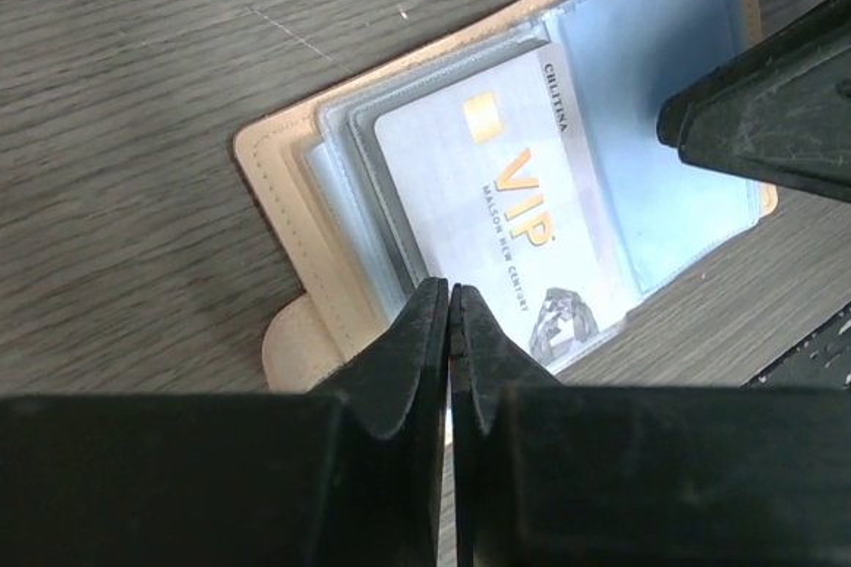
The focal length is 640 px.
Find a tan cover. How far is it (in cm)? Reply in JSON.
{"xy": [330, 324], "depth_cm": 15.7}
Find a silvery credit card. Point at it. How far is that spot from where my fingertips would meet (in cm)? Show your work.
Where the fingertips would meet: pixel (446, 295), depth ≈ 14.9 cm
Silvery credit card: pixel (472, 142), depth ≈ 16.2 cm
Ahead = object depth − fingertip depth = 16.2 − 14.9 = 1.3 cm
Right of the fingertips ≈ 0.6 cm
Down from the fingertips ≈ -3.7 cm
Total distance = √(ahead² + right² + down²) = √(1.3² + 0.6² + (-3.7)²) = 4.0 cm
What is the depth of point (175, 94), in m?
0.131
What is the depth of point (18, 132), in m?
0.119
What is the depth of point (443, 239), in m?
0.162
